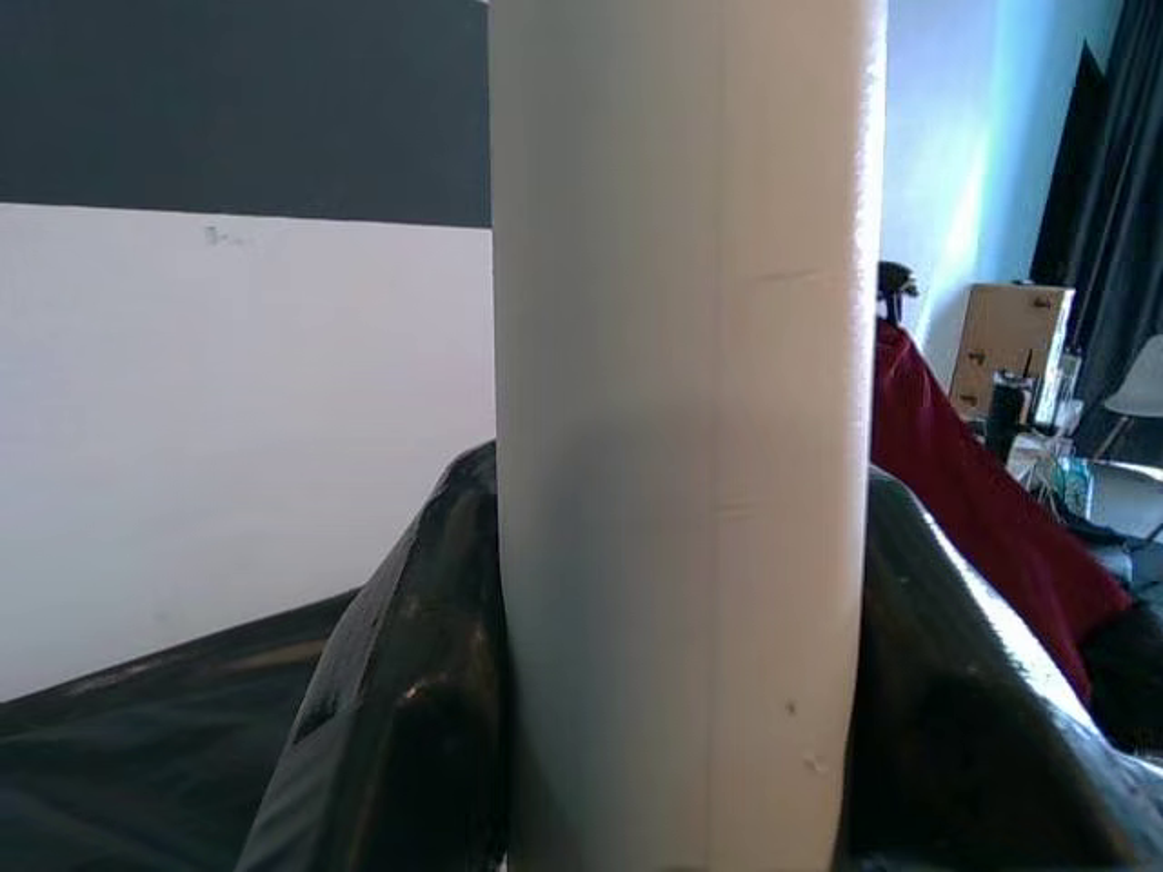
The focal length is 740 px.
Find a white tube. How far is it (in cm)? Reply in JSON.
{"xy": [687, 144], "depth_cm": 5.5}
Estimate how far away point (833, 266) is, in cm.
5.8
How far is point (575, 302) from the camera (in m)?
0.06
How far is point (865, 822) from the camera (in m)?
0.06
